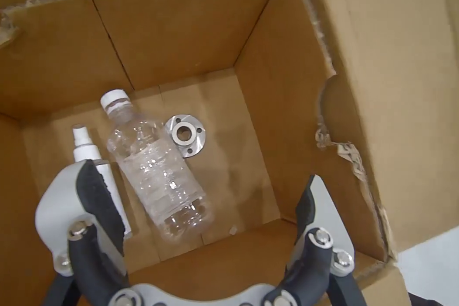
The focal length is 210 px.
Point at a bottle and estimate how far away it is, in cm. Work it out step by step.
Pixel: (148, 157)
Endpoints: (127, 178), (177, 148)
Apparent size = sqrt((177 - 127)^2 + (178 - 148)^2) = 58 px
Real size ≈ 7.5 cm
Depth = focal length * real size / apparent size = 210 * 7.5 / 58 = 27.2 cm
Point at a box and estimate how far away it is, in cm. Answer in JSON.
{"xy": [333, 69], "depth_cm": 17.7}
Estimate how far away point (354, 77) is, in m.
0.166
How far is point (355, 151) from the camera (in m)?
0.179
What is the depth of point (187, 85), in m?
0.328
